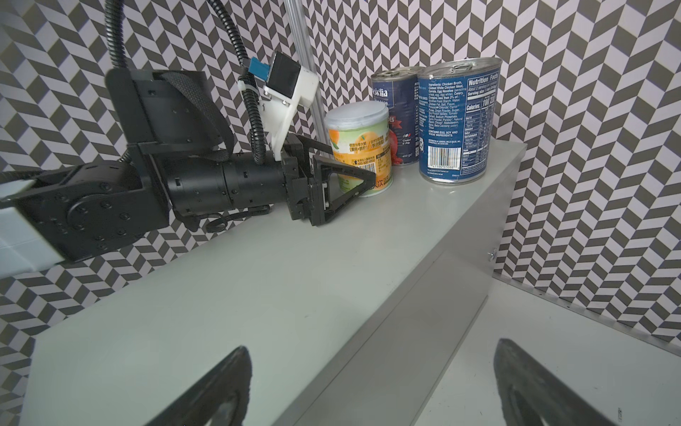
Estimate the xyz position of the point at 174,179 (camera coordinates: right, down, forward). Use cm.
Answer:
(-17.1, -3.9, 20.9)

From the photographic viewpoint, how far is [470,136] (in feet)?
0.827

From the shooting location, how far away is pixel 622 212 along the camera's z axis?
40.8 centimetres

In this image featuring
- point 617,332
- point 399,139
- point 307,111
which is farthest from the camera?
point 307,111

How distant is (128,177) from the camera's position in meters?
0.192

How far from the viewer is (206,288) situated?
215 mm

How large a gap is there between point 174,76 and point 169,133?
40 millimetres

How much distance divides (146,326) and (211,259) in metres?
0.071

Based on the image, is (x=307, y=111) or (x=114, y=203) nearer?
(x=114, y=203)

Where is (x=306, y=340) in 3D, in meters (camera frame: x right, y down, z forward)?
(-0.043, 0.074, 0.165)

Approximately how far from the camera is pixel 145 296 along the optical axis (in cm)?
21.6

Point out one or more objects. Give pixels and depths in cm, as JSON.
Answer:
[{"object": "short yellow-orange fruit can", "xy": [359, 147], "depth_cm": 26.5}]

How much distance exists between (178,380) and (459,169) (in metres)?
0.303

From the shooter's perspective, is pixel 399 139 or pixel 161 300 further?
pixel 399 139

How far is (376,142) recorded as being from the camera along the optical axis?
26.9cm

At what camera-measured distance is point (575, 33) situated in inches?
13.54

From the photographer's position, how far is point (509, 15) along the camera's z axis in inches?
14.86

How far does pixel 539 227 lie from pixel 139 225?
0.640m
